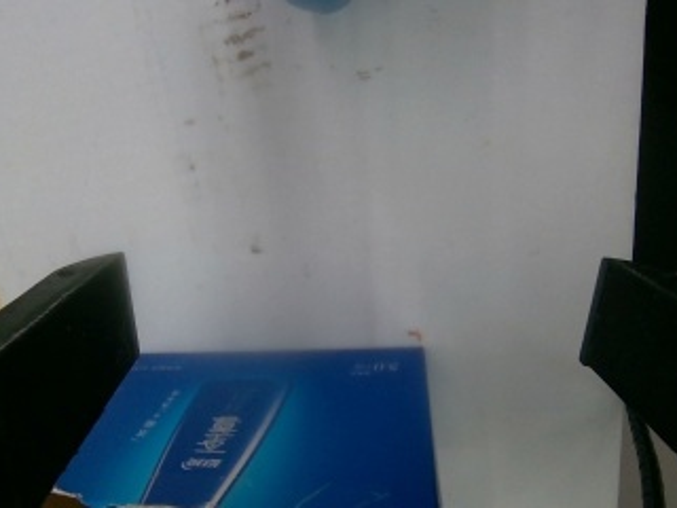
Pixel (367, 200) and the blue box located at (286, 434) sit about 162 millimetres from each other.
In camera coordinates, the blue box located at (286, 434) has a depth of 265 millimetres.
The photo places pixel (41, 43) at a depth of 316 millimetres.
